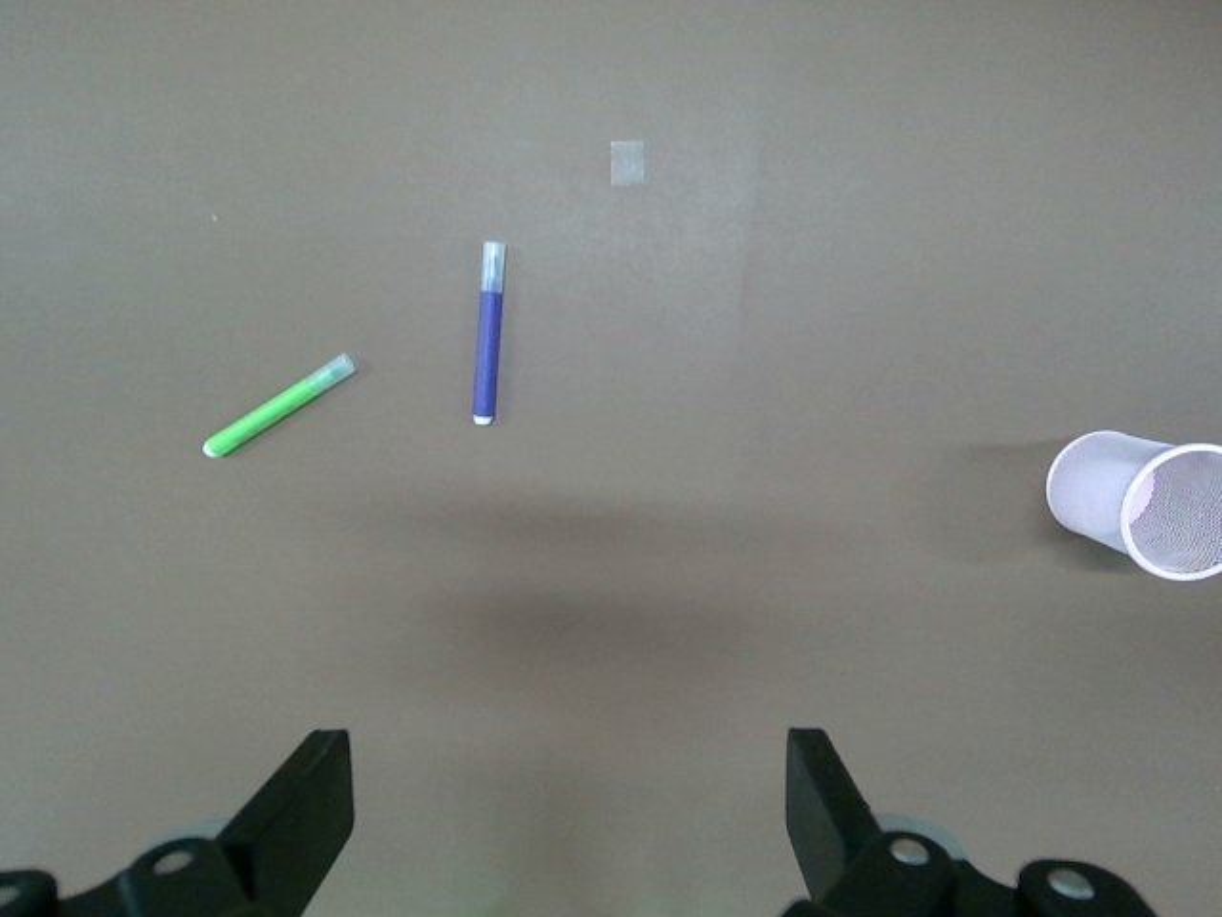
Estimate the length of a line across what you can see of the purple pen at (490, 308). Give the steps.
Actual span ≈ 13.3 cm
Edges: (483, 425), (495, 242)
Apparent span = √((495 - 483)² + (425 - 242)²) = 183 px
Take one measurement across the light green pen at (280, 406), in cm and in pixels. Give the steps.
Actual span ≈ 13.5 cm
Edges: (205, 454), (352, 361)
Apparent span = √((352 - 205)² + (454 - 361)²) = 174 px
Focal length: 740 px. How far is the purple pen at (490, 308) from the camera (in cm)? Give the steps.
Distance = focal length · actual span / apparent span = 740 · 13.3 / 183 = 53.8 cm
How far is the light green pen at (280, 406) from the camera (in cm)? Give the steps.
Distance = focal length · actual span / apparent span = 740 · 13.5 / 174 = 57.4 cm
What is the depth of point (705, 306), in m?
0.541
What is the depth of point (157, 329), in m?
0.552
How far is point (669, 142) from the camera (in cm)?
52.1
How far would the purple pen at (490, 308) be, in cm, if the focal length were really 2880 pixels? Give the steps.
Distance = focal length · actual span / apparent span = 2880 · 13.3 / 183 = 209.3 cm
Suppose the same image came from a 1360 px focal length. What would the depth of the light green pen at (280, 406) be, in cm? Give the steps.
Distance = focal length · actual span / apparent span = 1360 · 13.5 / 174 = 105.5 cm
